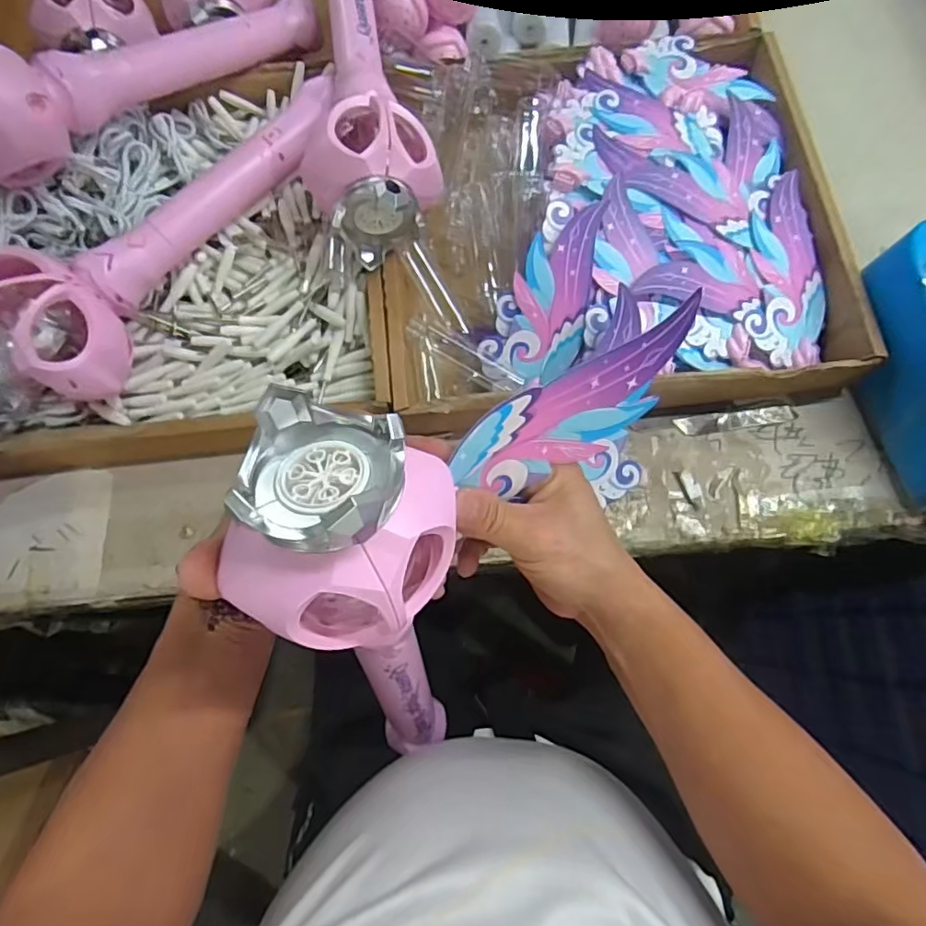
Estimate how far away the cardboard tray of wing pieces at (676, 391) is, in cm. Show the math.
Edges: (381, 294), (868, 298)
True span ~ 41.6 cm
Span in pixels = sqrt((868 - 381)**2 + (298 - 294)**2) = 487 px
Focal length ~ 570 px
Distance = focal length * true span / span in pixels = 570 * 41.6 / 487 = 48.7 cm
